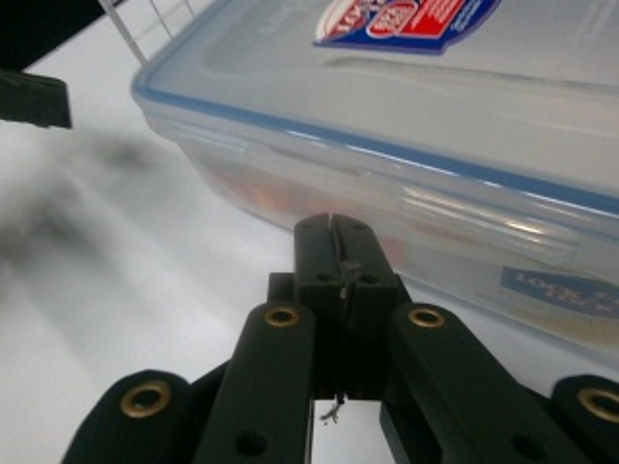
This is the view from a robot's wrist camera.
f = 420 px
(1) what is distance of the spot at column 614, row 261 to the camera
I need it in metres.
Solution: approximately 0.074 m
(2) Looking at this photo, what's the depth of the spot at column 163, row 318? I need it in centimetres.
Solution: approximately 18.8 cm
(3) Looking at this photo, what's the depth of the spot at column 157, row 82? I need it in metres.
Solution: approximately 0.156 m
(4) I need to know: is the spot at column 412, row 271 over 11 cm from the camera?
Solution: yes
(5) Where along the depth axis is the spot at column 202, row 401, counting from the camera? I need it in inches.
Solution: approximately 2.4 in
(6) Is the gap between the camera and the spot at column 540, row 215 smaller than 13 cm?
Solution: yes
